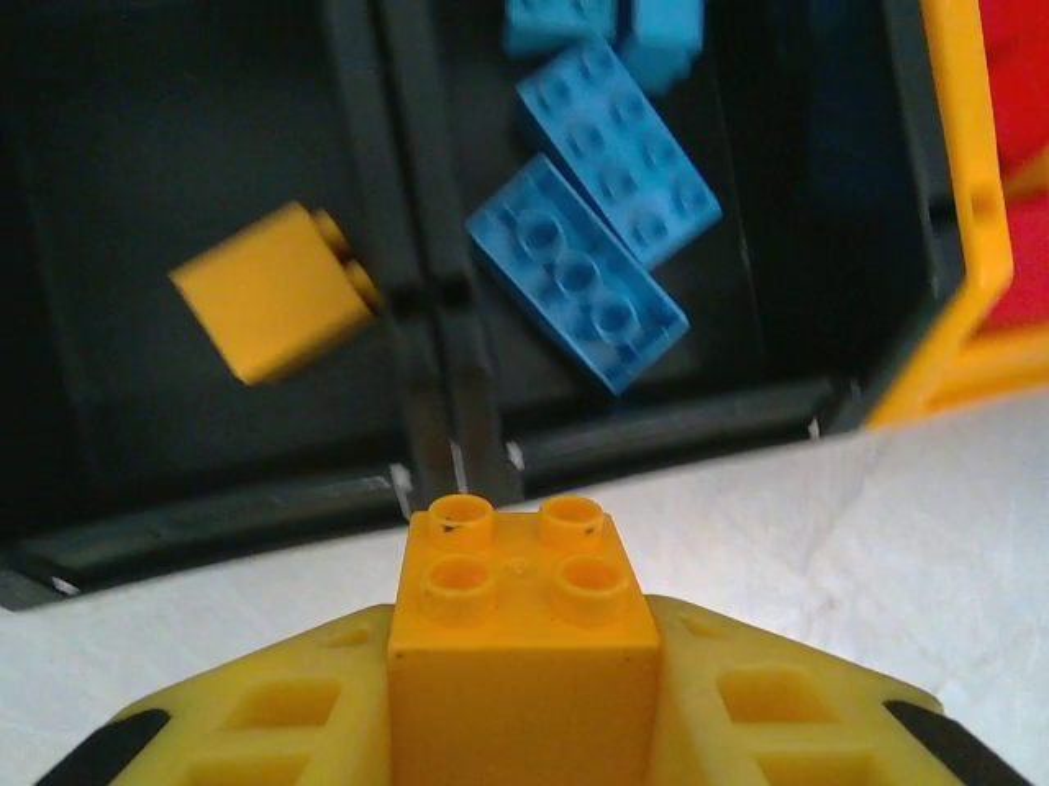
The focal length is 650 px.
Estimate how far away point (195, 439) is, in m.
0.197
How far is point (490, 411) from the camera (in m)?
0.140
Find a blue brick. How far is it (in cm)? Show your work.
Location: (551, 252)
Opposite edges: (499, 192), (650, 364)
Span in pixels = √((650 - 499)² + (364 - 192)²) = 229 px
True span ≈ 6.6 cm
Depth = focal length · true span / span in pixels = 650 · 6.6 / 229 = 18.7 cm
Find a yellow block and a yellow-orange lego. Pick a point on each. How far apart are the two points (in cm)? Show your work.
Yellow block: pixel (526, 637), depth ≈ 7.4 cm
Yellow-orange lego: pixel (271, 293), depth ≈ 16.8 cm
Difference in the image plane ≈ 8.5 cm
Depth difference = 16.8 - 7.4 = 9.4 cm
Distance = √(difference in the image plane² + depth difference²) = √(8.5² + 9.4²) = 12.7 cm
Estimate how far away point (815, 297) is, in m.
0.190
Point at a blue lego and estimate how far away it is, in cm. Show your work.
Location: (541, 25)
Opposite edges: (505, 27), (615, 27)
Span in pixels = 615 - 505 = 110 px
True span ≈ 3.3 cm
Depth = focal length · true span / span in pixels = 650 · 3.3 / 110 = 19.5 cm
